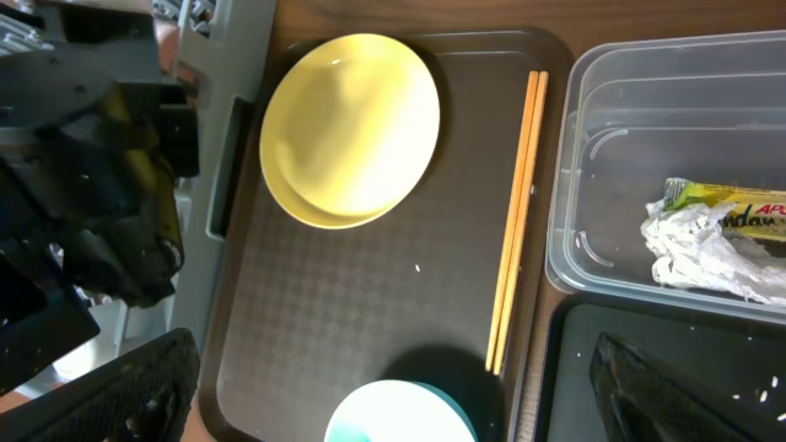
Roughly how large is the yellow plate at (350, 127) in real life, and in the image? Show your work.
True span ~ 18.2 cm
Opposite edges: (350, 36), (350, 226)
Span in pixels = 226 - 36 = 190 px
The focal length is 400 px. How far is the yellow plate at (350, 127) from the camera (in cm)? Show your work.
Distance = focal length * true span / span in pixels = 400 * 18.2 / 190 = 38.3 cm
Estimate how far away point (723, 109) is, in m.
0.268
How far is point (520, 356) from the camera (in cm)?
29.5
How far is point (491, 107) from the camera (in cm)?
33.5
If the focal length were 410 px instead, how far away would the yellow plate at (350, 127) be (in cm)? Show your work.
Distance = focal length * true span / span in pixels = 410 * 18.2 / 190 = 39.3 cm
